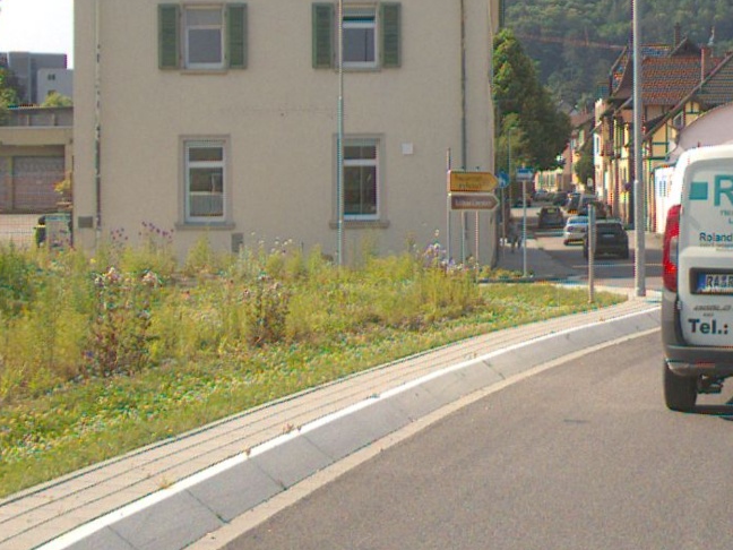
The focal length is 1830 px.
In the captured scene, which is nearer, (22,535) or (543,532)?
(22,535)

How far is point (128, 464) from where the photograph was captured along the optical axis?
9.38m

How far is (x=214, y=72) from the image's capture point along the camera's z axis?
5050cm

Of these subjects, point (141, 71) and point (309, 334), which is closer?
point (309, 334)

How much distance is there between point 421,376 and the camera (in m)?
14.0

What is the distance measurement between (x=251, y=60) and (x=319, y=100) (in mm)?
2116

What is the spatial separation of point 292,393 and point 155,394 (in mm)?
1356

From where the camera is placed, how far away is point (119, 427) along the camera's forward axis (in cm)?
1166

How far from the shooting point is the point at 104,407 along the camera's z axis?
13397 mm

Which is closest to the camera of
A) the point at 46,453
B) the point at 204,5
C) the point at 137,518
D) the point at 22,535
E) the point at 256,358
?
the point at 22,535

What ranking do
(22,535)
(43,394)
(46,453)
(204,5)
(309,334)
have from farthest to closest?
(204,5) → (309,334) → (43,394) → (46,453) → (22,535)

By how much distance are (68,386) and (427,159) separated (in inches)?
1426

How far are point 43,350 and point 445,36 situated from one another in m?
36.5

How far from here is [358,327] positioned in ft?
67.1

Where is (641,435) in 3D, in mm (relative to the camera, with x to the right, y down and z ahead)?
(1744, 972, 11541)

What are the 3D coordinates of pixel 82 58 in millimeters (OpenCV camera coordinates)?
(-7742, -5680, 50841)

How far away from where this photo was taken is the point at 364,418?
11.7m

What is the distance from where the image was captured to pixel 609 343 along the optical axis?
1887cm

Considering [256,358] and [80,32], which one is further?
[80,32]

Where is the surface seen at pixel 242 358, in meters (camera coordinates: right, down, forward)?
(-1.09, 0.69, 16.50)

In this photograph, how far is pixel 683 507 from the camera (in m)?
8.85

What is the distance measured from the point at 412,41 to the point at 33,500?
42535 mm

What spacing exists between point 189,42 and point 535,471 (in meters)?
41.7
